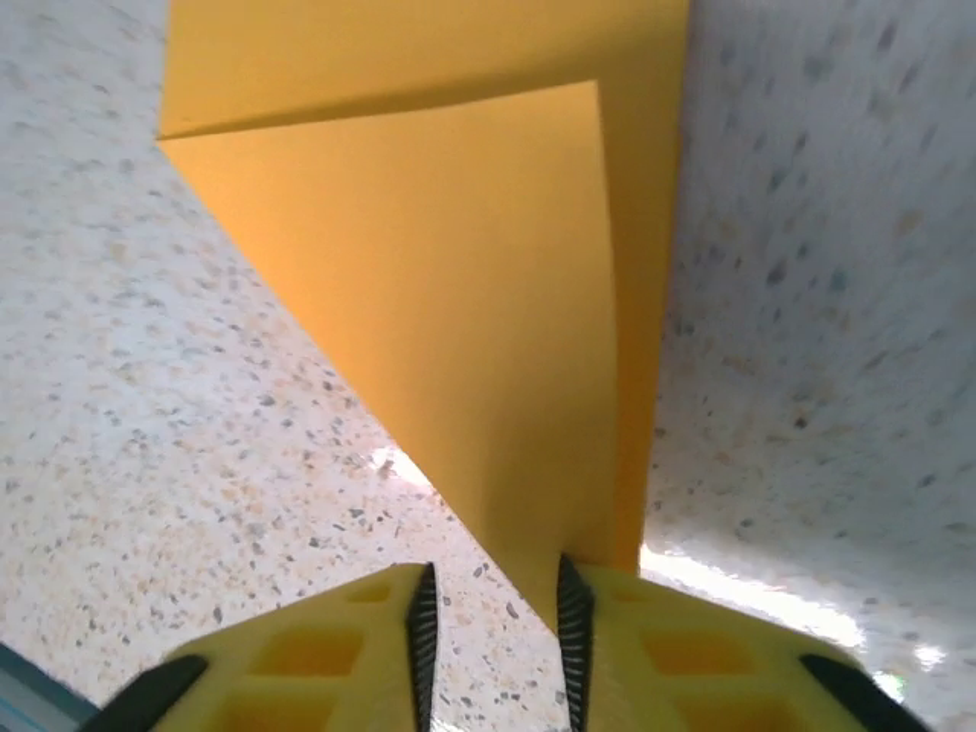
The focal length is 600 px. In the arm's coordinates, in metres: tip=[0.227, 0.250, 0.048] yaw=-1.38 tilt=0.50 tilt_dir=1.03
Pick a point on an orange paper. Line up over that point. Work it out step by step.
Orange paper: at (458, 305)
Where the gripper would land: (562, 514)
Offset right in the image ≈ -0.021 m
Offset up in the image ≈ 0.044 m
Image right, in the arm's axes = (cos(yaw), sin(yaw)) = (cos(-1.38), sin(-1.38)) = (0.190, -0.982)
Image up, in the arm's axes = (-sin(yaw), cos(yaw)) = (0.982, 0.190)
Move = offset right × image right + offset up × image up = -0.021 × (0.190, -0.982) + 0.044 × (0.982, 0.190) = (0.039, 0.029) m
New position = tip + move = (0.227, 0.250) + (0.039, 0.029) = (0.266, 0.279) m
Length of the move = √(0.039² + 0.029²) = 0.049 m
Lined up to begin with (within 0.02 m)? 0.049 ≥ 0.02, so no
